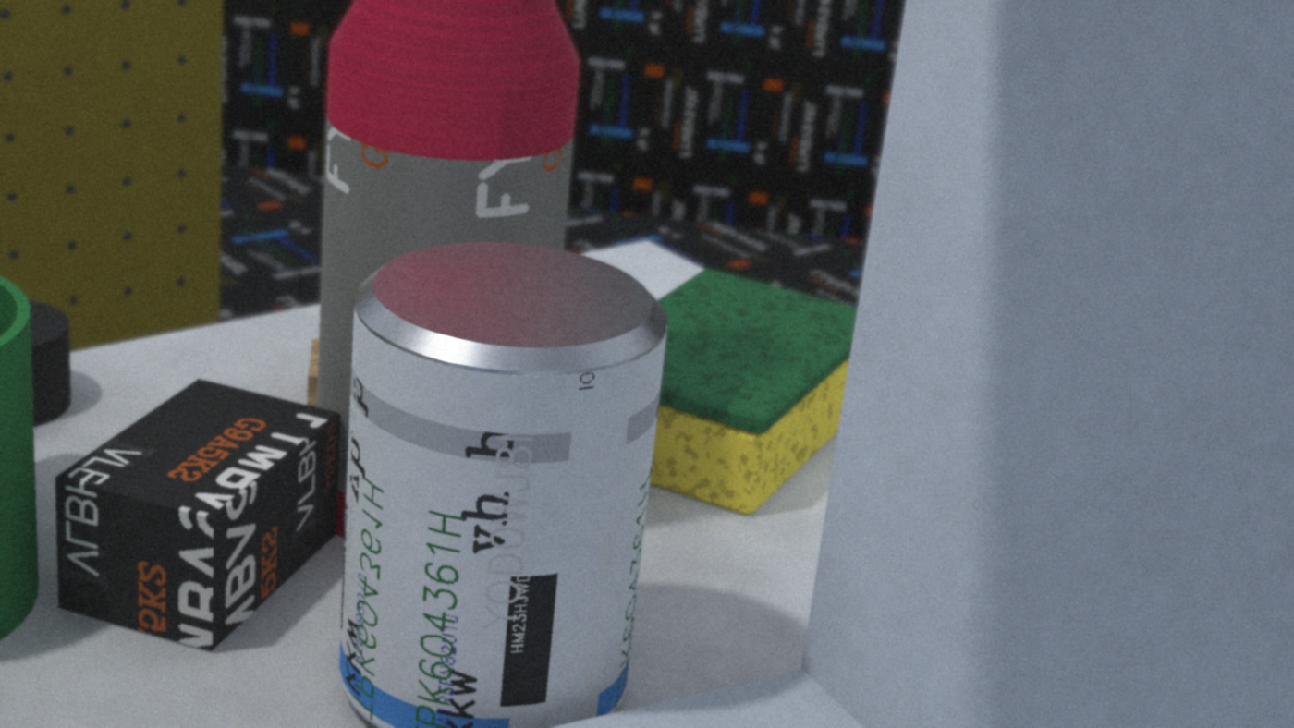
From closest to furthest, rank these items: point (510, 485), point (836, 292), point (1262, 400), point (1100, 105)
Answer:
point (1262, 400), point (1100, 105), point (510, 485), point (836, 292)

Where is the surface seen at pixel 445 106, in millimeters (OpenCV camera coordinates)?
(-52, -67, 491)

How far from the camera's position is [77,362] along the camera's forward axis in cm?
64.3

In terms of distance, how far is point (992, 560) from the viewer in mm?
411

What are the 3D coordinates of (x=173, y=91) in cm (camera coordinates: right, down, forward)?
(-40.1, -23.1, 159.9)

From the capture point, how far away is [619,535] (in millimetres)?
448

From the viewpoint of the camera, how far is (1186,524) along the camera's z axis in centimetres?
35.9

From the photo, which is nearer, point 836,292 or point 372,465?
point 372,465

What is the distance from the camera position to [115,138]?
1.581 metres

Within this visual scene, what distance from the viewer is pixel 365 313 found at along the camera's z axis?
17.01 inches

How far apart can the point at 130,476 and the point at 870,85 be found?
2.586m

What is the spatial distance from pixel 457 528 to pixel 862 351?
10.3cm

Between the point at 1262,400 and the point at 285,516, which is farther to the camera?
the point at 285,516

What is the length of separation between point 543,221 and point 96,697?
0.171m

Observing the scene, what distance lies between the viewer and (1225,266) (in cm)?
34.3

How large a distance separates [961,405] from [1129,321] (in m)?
0.057

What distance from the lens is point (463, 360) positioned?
414 mm
